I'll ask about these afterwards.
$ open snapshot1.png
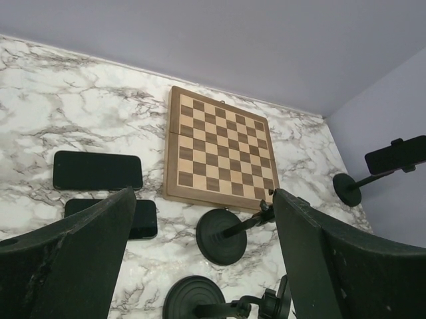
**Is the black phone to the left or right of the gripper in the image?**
left

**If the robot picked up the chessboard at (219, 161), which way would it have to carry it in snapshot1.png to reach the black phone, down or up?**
down

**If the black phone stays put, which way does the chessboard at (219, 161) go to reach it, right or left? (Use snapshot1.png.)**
left

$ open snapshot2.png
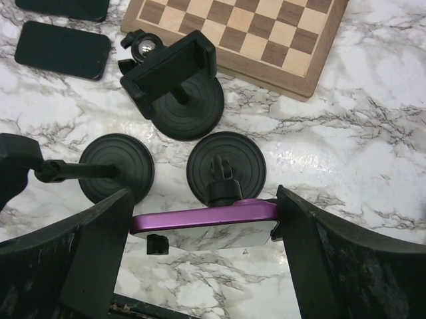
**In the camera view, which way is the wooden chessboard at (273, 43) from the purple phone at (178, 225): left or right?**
right

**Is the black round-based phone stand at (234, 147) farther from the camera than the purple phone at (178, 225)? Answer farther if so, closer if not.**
farther

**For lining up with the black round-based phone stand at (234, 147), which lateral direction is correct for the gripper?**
right

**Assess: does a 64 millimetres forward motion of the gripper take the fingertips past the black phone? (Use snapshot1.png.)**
no

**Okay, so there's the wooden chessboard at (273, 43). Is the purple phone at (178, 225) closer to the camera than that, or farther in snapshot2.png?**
closer

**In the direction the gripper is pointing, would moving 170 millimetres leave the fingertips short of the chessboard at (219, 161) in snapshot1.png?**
yes

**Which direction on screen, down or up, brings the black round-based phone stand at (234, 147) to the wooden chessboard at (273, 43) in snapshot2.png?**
up

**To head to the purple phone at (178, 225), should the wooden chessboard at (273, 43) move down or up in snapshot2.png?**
down

